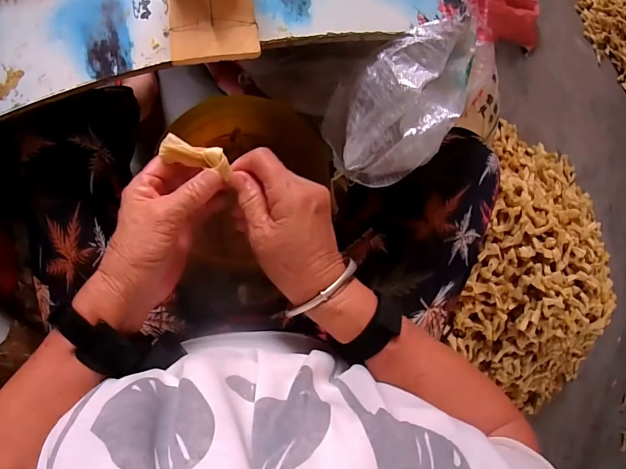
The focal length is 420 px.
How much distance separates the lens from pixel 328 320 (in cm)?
31.1

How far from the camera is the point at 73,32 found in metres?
0.297

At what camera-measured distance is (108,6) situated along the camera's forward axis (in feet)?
1.000

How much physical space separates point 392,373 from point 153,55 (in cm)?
32.3

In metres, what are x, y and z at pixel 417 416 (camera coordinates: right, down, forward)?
(0.070, 0.108, 0.234)

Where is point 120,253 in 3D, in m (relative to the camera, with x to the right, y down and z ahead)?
(-0.139, 0.012, 0.277)

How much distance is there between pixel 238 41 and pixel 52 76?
0.165 metres

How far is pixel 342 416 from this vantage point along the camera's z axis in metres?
0.225

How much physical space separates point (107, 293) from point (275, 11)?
0.283 m

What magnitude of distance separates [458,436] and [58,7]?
472mm

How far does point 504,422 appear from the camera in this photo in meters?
0.298

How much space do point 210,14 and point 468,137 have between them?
322mm

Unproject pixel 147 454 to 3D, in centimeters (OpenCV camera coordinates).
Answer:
(-7.8, 10.9, 17.1)

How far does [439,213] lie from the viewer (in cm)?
44.9

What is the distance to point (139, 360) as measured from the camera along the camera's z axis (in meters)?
0.298

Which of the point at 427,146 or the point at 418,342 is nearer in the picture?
the point at 418,342

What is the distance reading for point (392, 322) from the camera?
0.310m

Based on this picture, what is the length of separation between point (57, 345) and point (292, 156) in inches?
22.04

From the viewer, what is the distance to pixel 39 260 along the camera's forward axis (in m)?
0.346
